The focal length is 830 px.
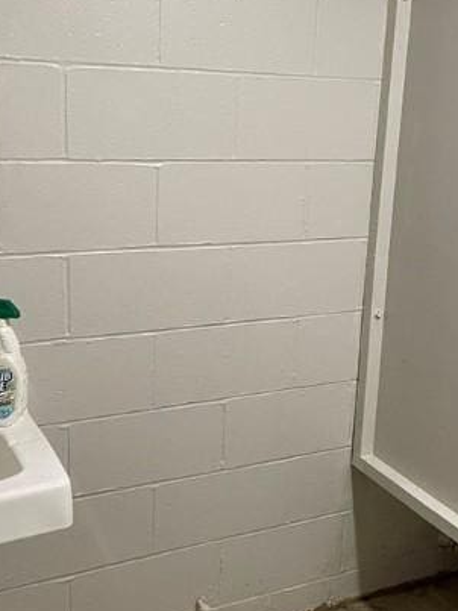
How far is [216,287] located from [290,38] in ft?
1.93

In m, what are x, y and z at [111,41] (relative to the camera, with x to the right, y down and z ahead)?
(-0.24, -0.54, 1.69)

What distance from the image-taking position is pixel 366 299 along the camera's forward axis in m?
2.10

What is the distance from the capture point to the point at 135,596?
2.06 m

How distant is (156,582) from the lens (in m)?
2.08

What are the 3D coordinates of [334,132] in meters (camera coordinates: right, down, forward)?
(0.25, -0.41, 1.95)

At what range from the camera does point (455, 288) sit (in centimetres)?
185

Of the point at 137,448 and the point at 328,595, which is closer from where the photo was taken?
the point at 137,448

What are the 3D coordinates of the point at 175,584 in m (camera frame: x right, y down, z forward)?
(-0.13, 0.71, 2.10)

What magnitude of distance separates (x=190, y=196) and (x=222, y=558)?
3.12ft

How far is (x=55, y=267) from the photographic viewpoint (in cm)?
176

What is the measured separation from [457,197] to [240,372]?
2.16 feet

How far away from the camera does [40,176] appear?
1.70m

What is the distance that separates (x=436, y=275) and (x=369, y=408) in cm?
44

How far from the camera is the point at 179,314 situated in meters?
1.91

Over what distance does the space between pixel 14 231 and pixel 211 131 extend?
47 centimetres

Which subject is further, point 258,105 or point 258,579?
point 258,579

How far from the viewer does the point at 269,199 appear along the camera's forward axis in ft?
6.31

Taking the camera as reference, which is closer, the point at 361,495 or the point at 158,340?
the point at 158,340

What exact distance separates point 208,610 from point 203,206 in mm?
1051

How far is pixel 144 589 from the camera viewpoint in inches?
81.4
